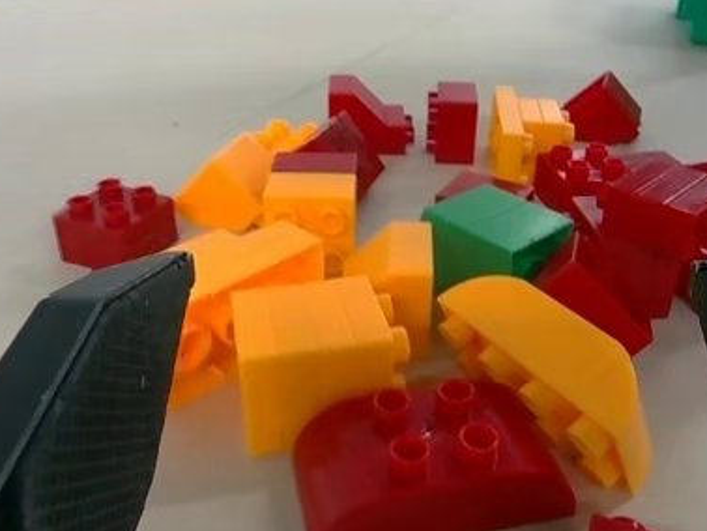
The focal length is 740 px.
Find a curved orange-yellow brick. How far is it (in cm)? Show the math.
Pixel: (550, 369)
Edges: (462, 285), (649, 451)
Size in the image = √((649 − 462)² + (451 − 285)²) = 250 px
True size ≈ 5.8 cm
Depth = focal length × true size ÷ size in the image = 740 × 5.8 ÷ 250 = 17.2 cm
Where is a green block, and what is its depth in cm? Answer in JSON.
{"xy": [496, 236], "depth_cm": 21.2}
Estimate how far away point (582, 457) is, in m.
0.17
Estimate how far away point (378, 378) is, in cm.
17.1
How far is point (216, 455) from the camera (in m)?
0.17
